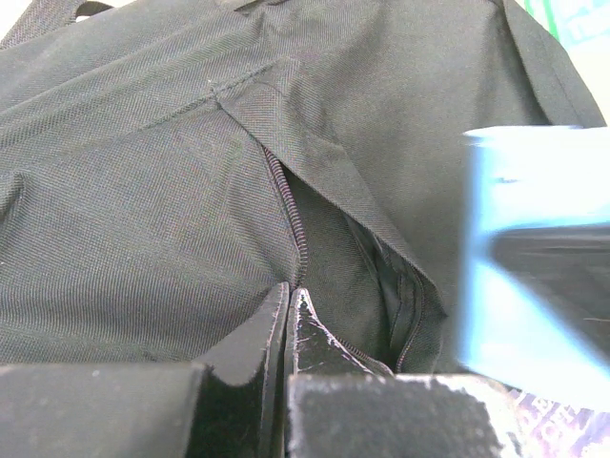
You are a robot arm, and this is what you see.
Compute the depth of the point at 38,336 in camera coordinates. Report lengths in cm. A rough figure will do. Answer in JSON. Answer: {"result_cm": 16}
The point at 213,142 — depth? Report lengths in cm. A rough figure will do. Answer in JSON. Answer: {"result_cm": 18}
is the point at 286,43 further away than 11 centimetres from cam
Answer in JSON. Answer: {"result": true}
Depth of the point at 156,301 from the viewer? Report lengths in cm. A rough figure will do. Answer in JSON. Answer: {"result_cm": 17}
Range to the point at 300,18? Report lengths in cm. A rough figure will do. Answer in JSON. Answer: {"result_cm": 20}
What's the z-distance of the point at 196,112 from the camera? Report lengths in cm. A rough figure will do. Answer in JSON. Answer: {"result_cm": 19}
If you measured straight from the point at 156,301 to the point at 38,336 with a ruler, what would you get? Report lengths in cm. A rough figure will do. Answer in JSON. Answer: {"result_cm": 5}
